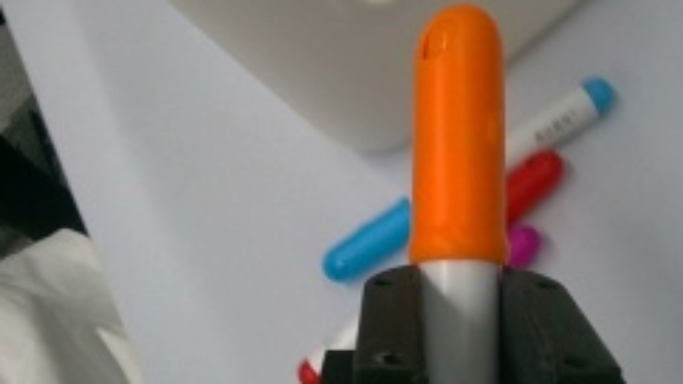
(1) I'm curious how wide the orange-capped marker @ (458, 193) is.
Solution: 1.5 cm
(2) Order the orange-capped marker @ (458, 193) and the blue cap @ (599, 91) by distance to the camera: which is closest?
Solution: the orange-capped marker
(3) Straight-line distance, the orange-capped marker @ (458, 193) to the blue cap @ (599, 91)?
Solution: 16.3 cm
